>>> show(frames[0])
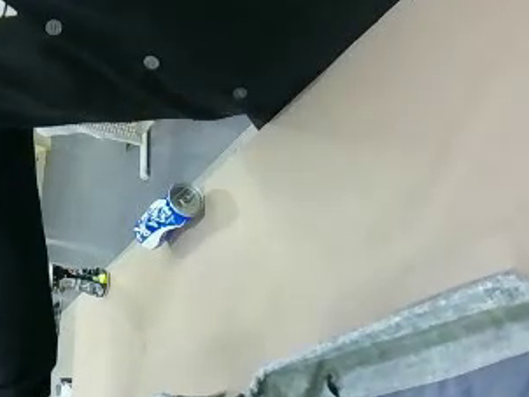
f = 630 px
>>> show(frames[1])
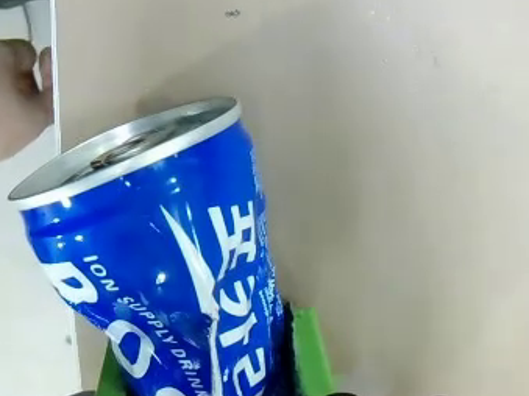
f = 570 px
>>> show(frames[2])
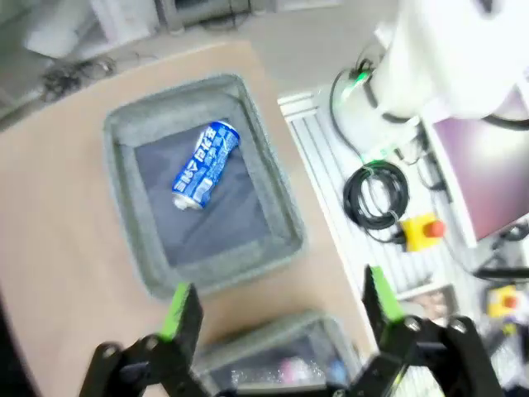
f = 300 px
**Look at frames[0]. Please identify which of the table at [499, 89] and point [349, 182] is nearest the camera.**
table at [499, 89]

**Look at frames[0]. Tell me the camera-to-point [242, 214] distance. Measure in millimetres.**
762

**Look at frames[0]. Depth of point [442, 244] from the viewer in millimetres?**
483

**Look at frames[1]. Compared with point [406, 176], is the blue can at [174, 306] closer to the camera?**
yes

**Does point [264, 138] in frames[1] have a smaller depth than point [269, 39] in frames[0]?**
yes

